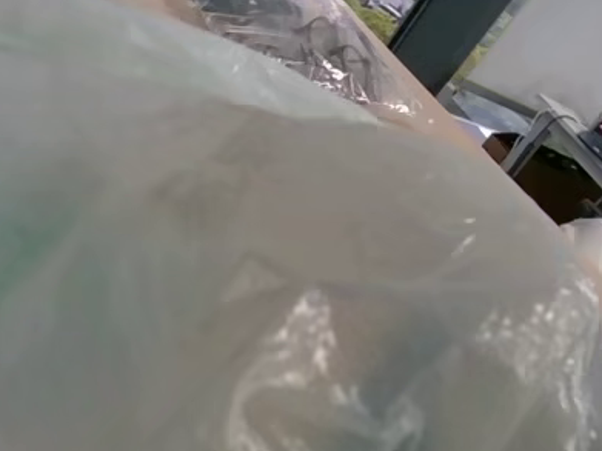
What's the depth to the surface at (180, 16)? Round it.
0.55m
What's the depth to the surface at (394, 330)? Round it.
0.08m
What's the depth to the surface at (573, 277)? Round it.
0.08m
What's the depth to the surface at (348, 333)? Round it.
0.08m
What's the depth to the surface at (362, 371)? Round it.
0.07m
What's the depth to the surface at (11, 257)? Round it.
0.19m
